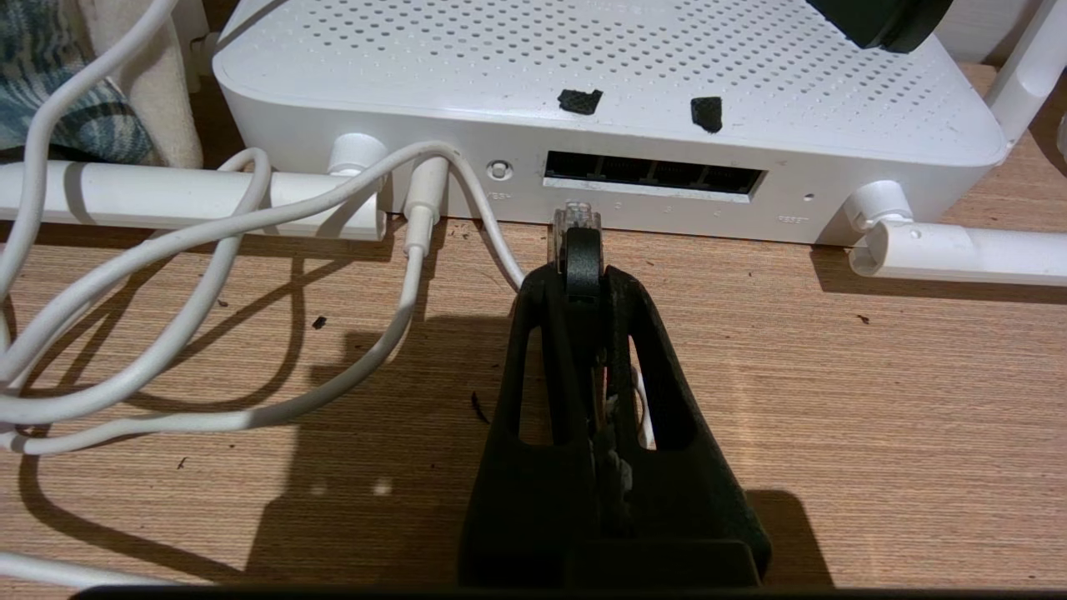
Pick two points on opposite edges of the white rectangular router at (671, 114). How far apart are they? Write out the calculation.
Real size ≈ 19.2 cm
Endpoints: (223, 90), (1001, 132)
Size in the image = √((1001 - 223)² + (132 - 90)²) = 779 px
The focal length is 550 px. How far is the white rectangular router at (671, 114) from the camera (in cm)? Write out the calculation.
Depth = focal length · real size / size in the image = 550 · 19.2 / 779 = 13.6 cm
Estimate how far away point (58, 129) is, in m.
0.115
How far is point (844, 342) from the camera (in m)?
0.142
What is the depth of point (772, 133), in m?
0.130
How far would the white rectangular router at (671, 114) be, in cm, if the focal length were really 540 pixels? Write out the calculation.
Depth = focal length · real size / size in the image = 540 · 19.2 / 779 = 13.3 cm
